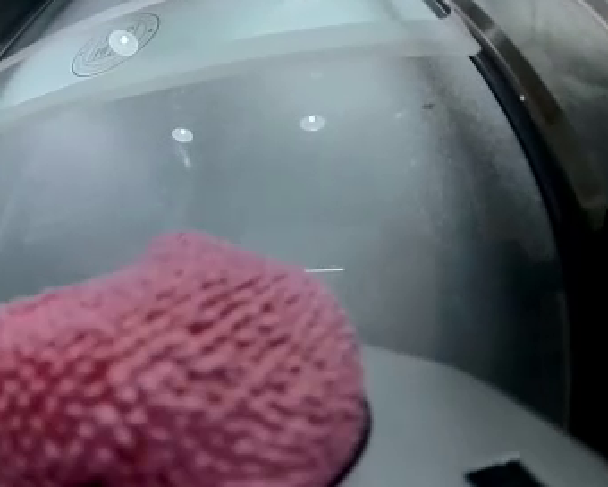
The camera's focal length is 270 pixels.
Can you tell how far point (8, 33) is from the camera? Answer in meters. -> Approximately 0.249 m
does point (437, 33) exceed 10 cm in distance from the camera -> Yes
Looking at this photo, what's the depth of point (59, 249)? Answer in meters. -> Approximately 0.133 m
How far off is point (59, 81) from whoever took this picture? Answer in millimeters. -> Approximately 187 mm
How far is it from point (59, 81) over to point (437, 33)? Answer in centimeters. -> Approximately 39.2 cm
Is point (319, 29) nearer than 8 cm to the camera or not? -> No
